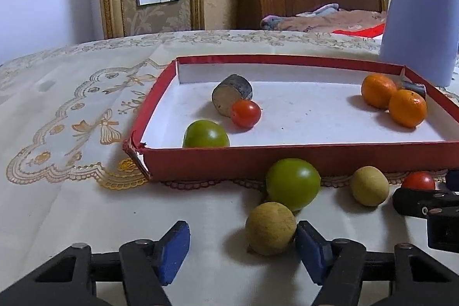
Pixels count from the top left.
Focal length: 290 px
Query: Leaving out the nearer of the small red tomato at pixel [246, 112] and the tan round fruit at pixel [272, 224] to the camera, is the tan round fruit at pixel [272, 224] the one left?
Result: no
Query: Packing a shelf left to right in the order shown in the photo, does the blue kettle go in before or after the tan round fruit at pixel [272, 224]?
Result: after
Query: Would a person facing the camera see the blue kettle to the left of the green fruit at pixel [293, 182]?
Result: yes
Query: Suppose the blue kettle and the tan round fruit at pixel [272, 224] were shifted, keeping their distances from the camera, so it looked straight through both. Which would be at the back, the blue kettle or the tan round fruit at pixel [272, 224]?
Result: the blue kettle
Query: With y growing downward, would a filter keeping objects whose y is smaller than the y of the blue kettle keep the green fruit at pixel [293, 182]?
Result: no
